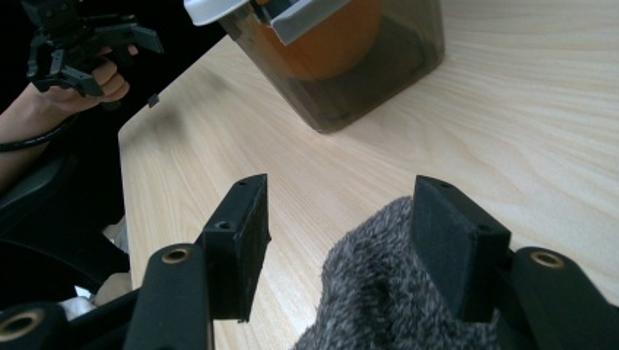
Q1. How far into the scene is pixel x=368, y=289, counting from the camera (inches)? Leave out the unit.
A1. 5.8

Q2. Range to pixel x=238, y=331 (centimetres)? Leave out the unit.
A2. 19.2

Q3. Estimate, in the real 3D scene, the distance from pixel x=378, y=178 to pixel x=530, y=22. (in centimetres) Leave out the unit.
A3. 16.1

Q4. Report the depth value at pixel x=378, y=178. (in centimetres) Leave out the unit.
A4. 21.0

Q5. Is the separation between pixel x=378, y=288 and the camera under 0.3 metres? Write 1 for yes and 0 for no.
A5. 1

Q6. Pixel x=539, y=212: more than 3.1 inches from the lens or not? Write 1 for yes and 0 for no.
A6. 1

